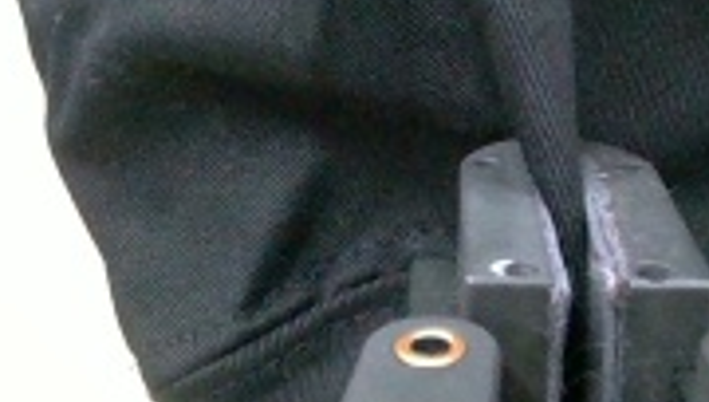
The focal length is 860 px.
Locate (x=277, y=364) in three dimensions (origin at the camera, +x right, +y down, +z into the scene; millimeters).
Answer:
(-8, 18, 100)

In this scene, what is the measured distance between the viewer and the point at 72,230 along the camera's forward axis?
0.853 ft

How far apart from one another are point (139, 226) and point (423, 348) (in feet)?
0.185

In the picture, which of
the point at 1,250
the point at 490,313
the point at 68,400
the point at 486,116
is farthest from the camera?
the point at 1,250

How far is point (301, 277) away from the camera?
103 mm

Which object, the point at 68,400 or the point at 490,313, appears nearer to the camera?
the point at 490,313

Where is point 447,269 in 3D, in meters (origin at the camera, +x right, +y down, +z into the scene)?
(0.010, 0.007, 0.090)

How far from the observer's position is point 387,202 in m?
0.103

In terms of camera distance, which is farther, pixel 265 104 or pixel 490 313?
pixel 265 104

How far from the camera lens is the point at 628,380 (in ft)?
0.244

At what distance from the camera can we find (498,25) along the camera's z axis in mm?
89

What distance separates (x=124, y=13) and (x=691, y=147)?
0.069 metres

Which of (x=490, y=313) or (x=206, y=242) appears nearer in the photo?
(x=490, y=313)

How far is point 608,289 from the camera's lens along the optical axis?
0.242ft

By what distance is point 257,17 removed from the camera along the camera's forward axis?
9.7cm

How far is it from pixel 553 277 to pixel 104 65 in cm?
6.3

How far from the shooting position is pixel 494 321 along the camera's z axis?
0.248 ft

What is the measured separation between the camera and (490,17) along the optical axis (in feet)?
0.294

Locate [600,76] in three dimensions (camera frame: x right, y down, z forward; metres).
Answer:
(0.028, -0.014, 0.095)

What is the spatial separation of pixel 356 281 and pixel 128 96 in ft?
0.124

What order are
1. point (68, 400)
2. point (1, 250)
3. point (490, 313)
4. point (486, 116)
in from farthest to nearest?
point (1, 250) → point (68, 400) → point (486, 116) → point (490, 313)

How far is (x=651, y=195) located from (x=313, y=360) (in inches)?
1.65

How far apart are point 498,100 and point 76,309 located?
0.168m
